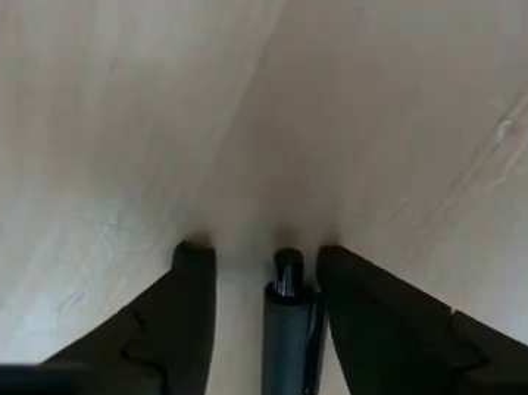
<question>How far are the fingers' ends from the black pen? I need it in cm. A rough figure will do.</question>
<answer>Roughly 2 cm.</answer>
